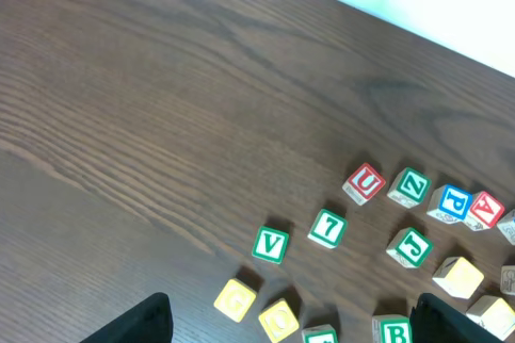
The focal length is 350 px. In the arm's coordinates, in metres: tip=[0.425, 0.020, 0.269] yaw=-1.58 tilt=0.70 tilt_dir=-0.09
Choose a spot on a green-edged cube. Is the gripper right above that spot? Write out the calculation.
Green-edged cube: pixel (321, 342)
Spot straight below the gripper: (270, 287)
Gap right in the picture ≈ 0.048 m
Gap up in the picture ≈ -0.050 m
Picture right, in the arm's axes = (cos(yaw), sin(yaw)) = (cos(-1.58), sin(-1.58)) = (-0.009, -1.000)
Picture up, in the arm's axes = (-sin(yaw), cos(yaw)) = (1.000, -0.009)
Move = gap right × picture right + gap up × picture up = 0.048 × (-0.009, -1.000) + (-0.050) × (1.000, -0.009) = (-0.050, -0.048) m
Target = tip + move = (0.425, 0.020) + (-0.050, -0.048) = (0.375, -0.028) m
Distance to move = √((-0.050)² + (-0.048)²) = 0.069 m
Lined up (within 0.02 m)? 0.069 ≥ 0.02, so no
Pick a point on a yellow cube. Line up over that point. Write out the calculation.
Yellow cube: pixel (236, 298)
Spot straight below the gripper: (270, 287)
Gap right in the picture ≈ -0.033 m
Gap up in the picture ≈ -0.010 m
Picture right, in the arm's axes = (cos(yaw), sin(yaw)) = (cos(-1.58), sin(-1.58)) = (-0.009, -1.000)
Picture up, in the arm's axes = (-sin(yaw), cos(yaw)) = (1.000, -0.009)
Move = gap right × picture right + gap up × picture up = -0.033 × (-0.009, -1.000) + (-0.010) × (1.000, -0.009) = (-0.010, 0.033) m
Target = tip + move = (0.425, 0.020) + (-0.010, 0.033) = (0.415, 0.053) m
Distance to move = √((-0.010)² + 0.033²) = 0.034 m
Lined up before moving (within 0.02 m)? 0.034 ≥ 0.02, so no
